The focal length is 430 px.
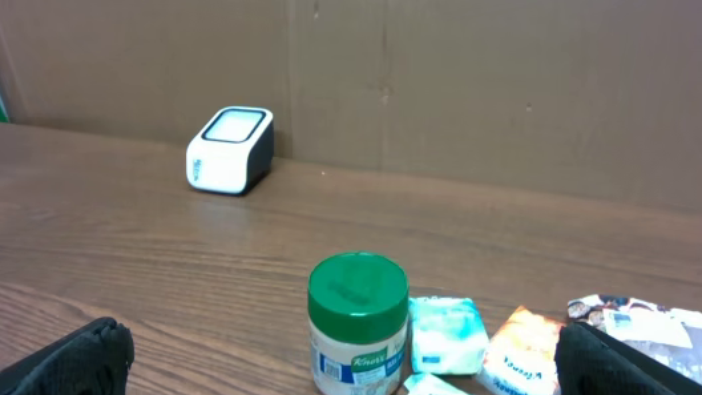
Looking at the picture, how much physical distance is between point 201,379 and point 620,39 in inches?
21.61

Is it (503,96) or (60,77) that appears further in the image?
(60,77)

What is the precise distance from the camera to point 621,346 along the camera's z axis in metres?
0.079

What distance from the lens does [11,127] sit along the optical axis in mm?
845

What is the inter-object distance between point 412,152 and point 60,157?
570mm

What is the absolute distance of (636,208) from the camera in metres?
0.551

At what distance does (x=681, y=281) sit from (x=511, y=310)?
0.186 meters

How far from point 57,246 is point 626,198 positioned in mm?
689

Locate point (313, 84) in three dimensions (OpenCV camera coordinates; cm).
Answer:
(-5.6, -16.7, 63.2)

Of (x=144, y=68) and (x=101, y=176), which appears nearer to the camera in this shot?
(x=101, y=176)

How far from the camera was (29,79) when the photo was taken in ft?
2.762

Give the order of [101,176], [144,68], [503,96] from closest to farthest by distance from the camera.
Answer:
[503,96] < [101,176] < [144,68]

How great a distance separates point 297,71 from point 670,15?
46.2 centimetres

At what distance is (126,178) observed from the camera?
0.626 m

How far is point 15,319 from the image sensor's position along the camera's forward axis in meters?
0.367

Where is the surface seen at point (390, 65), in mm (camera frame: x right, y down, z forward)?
(54, -180, 582)

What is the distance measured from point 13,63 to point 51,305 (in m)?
0.705

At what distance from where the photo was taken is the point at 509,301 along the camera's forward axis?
390 mm

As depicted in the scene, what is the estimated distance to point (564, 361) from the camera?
9.4 cm

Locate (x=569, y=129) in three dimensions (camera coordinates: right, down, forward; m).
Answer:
(0.280, -0.087, 0.546)

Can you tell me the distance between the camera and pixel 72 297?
1.290 feet

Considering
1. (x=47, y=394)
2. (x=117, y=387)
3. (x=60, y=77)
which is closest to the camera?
(x=47, y=394)

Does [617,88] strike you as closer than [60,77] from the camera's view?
Yes
